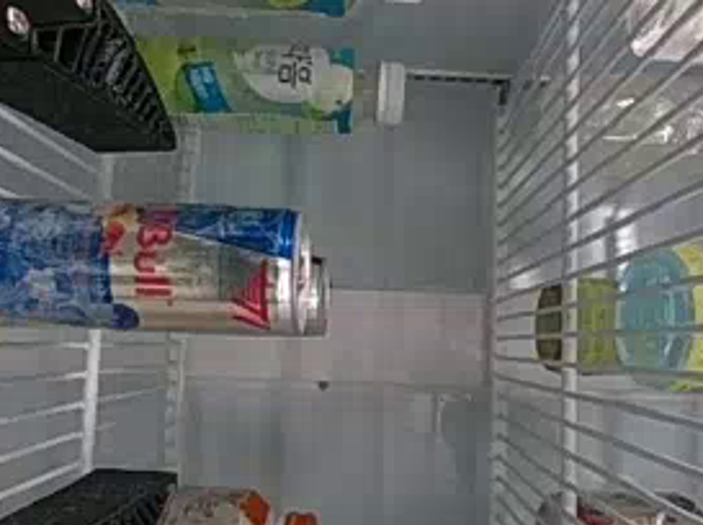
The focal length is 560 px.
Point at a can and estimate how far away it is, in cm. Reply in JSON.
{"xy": [124, 266], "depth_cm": 20.5}
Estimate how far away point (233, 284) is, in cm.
21.1
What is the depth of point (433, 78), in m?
0.490
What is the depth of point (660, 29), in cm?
25.3
